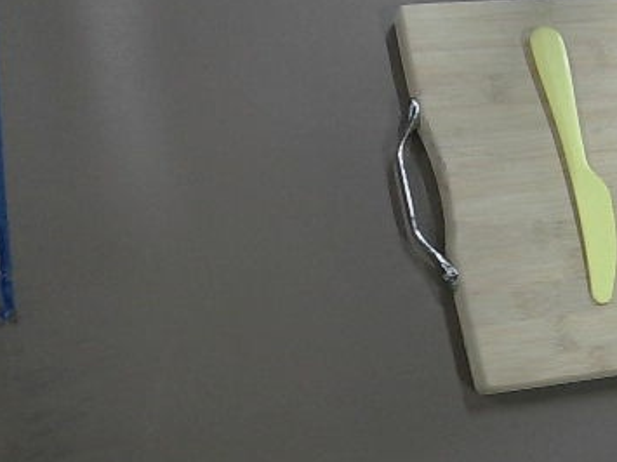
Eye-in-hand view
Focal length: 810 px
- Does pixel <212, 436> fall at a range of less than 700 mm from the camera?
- Yes
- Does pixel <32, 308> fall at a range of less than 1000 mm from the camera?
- Yes
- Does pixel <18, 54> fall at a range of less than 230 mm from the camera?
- No
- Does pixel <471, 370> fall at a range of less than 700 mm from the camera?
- Yes
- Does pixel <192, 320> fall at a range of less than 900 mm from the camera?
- Yes
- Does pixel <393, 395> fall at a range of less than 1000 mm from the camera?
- Yes
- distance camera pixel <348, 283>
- 445 mm
